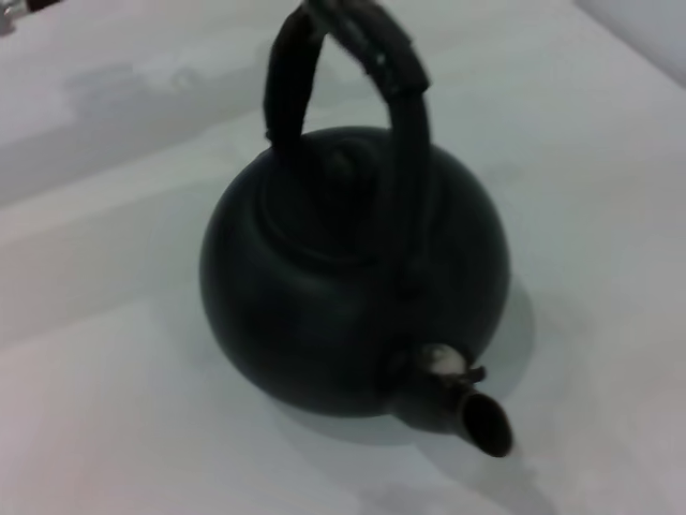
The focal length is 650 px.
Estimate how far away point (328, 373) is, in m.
0.22
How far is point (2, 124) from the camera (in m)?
0.40
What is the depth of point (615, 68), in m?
0.41
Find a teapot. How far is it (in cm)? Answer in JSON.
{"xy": [355, 268], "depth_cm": 21.8}
